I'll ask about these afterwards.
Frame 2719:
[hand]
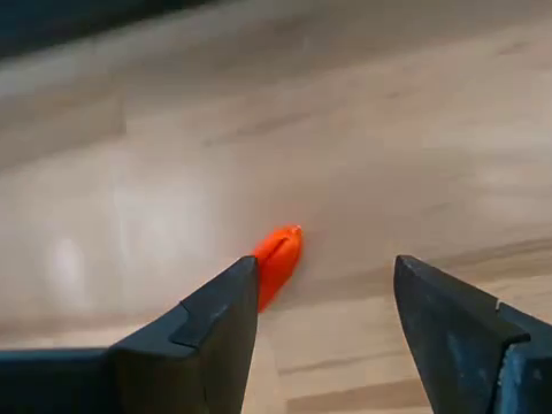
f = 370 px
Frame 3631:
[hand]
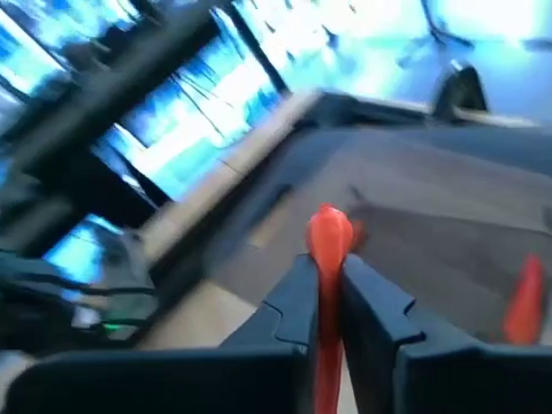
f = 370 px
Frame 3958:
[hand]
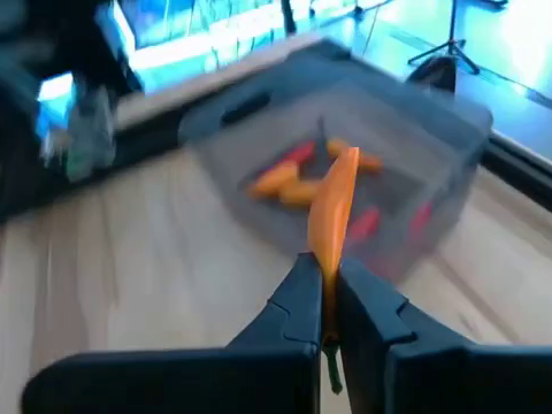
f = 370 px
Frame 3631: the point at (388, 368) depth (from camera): 62mm
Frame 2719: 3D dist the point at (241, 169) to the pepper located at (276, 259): 30mm
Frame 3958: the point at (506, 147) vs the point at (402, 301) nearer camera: The point at (402, 301)
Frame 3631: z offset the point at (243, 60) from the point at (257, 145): 2077mm
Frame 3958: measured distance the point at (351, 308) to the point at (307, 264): 20mm
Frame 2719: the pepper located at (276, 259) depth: 116mm
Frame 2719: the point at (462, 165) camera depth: 104mm
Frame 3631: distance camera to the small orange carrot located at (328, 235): 101mm
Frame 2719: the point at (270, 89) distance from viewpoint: 110mm
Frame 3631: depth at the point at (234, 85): 2656mm
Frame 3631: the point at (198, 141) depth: 2708mm
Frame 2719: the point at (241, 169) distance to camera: 117mm
